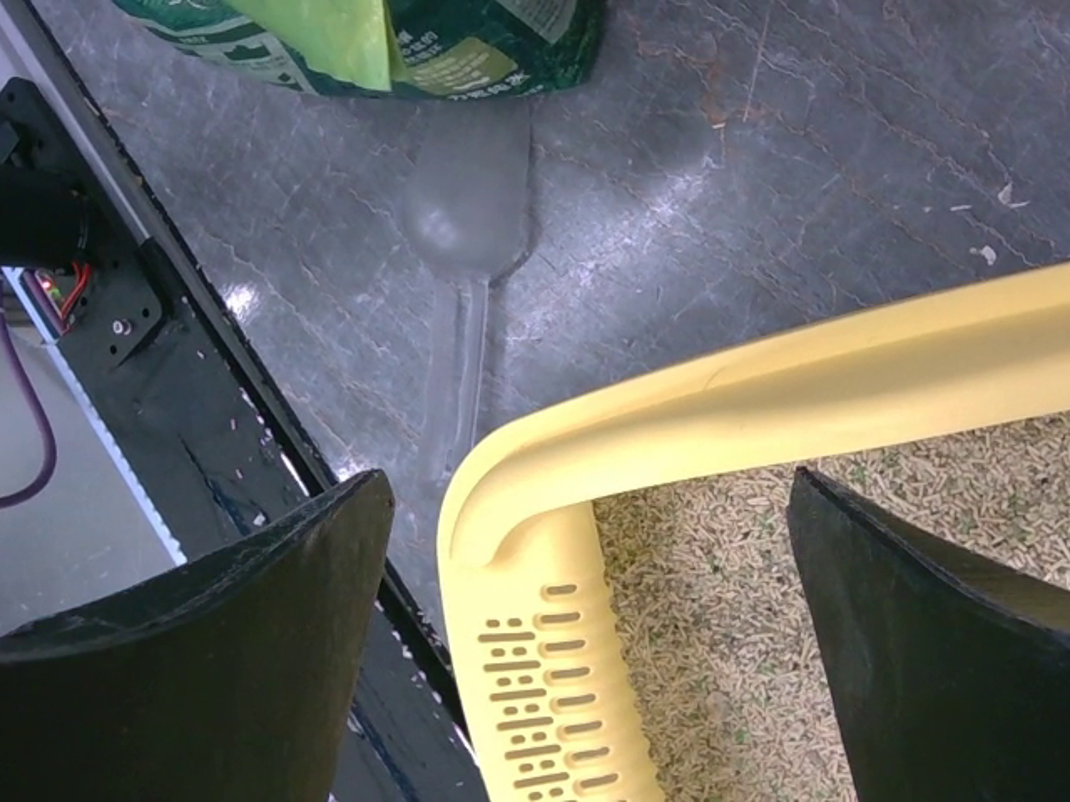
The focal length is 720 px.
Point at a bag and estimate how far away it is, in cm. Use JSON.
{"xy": [366, 49], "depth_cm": 22.3}
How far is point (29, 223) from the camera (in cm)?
42.7
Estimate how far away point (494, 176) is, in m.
0.365
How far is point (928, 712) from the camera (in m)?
0.088
